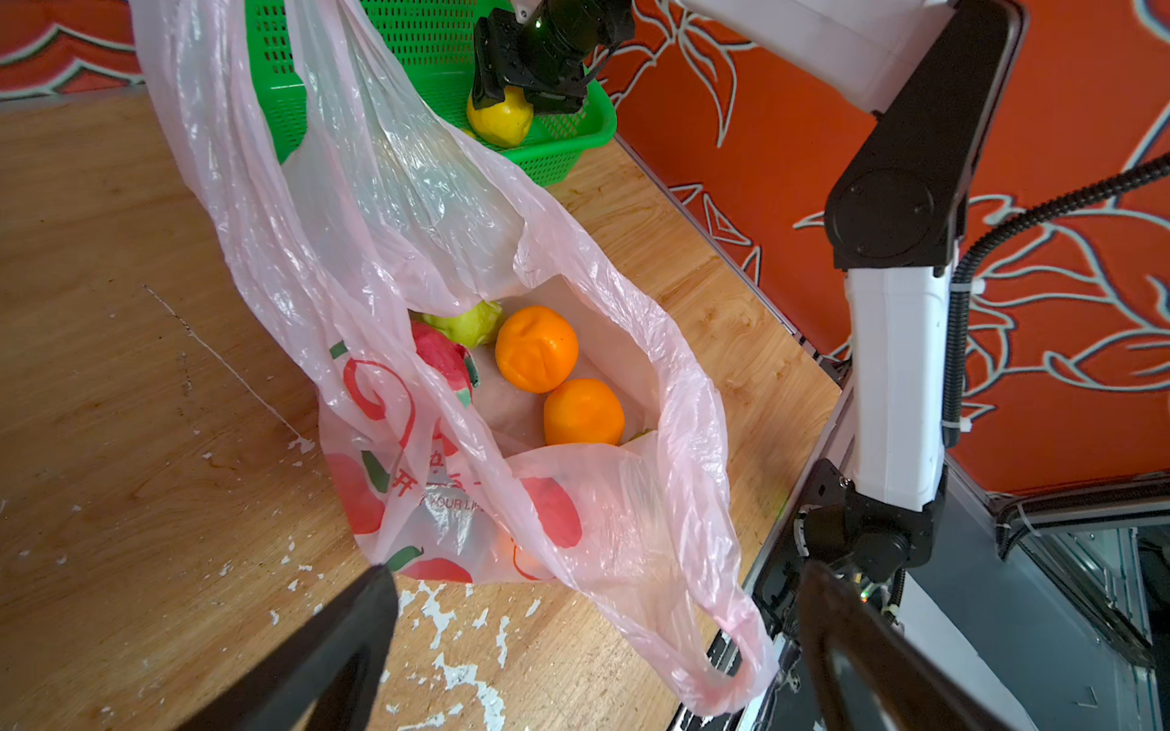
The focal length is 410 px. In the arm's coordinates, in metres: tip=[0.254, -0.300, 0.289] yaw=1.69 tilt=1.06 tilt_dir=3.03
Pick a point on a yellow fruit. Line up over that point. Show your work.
Yellow fruit: pixel (499, 117)
Spot straight below the gripper: (455, 611)
Error right in the image ≈ -0.035 m (measured parallel to the ground, though from here the point appears right of the landing spot)
Error up in the image ≈ 0.408 m
Image right, in the arm's axes = (cos(yaw), sin(yaw)) = (cos(1.69), sin(1.69)) = (-0.119, 0.993)
Image up, in the arm's axes = (-sin(yaw), cos(yaw)) = (-0.993, -0.119)
Move = error right × image right + error up × image up = -0.035 × (-0.119, 0.993) + 0.408 × (-0.993, -0.119) = (-0.401, -0.083) m
New position = tip + move = (0.254, -0.300) + (-0.401, -0.083) = (-0.147, -0.383) m
Distance to move = √((-0.401)² + (-0.083)²) = 0.409 m
Lined up before moving (within 0.02 m)? 0.409 ≥ 0.02, so no
